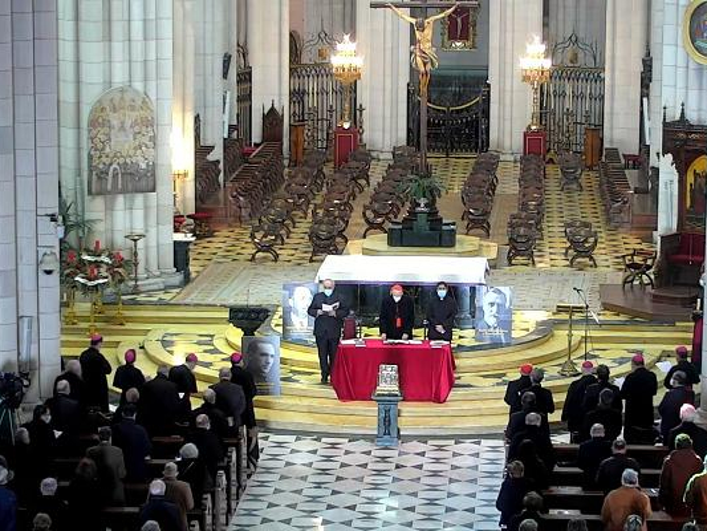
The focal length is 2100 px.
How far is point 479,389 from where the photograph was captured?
26.3 meters

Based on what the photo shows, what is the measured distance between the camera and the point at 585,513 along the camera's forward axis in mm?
19630

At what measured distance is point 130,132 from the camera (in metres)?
31.8

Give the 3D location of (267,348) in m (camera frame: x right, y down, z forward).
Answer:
(-1.05, 1.01, 25.67)

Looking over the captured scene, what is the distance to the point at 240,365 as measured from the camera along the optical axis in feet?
77.9

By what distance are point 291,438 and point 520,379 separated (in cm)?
329

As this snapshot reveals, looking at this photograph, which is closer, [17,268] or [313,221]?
[17,268]

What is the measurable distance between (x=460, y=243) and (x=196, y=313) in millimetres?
5543

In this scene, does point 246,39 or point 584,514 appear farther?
point 246,39

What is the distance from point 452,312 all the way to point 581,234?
375 inches

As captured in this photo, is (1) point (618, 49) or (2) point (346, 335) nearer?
(2) point (346, 335)

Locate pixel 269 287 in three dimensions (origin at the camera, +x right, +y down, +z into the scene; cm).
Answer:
(-131, 34, 3304)

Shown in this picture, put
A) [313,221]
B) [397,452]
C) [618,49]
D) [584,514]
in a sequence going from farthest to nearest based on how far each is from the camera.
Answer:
[618,49] → [313,221] → [397,452] → [584,514]

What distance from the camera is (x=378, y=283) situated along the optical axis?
27765mm

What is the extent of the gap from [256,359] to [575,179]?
20.9 metres

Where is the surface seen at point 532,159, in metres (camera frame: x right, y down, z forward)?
(3.79, -2.23, 44.46)

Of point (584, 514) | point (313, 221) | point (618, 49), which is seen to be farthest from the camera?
point (618, 49)

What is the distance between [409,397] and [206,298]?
23.3 ft

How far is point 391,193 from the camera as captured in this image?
39.1m

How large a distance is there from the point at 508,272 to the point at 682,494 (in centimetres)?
1515

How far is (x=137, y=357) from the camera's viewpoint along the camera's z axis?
28490 mm

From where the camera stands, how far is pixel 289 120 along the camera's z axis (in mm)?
50512

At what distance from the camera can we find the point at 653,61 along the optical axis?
142 feet
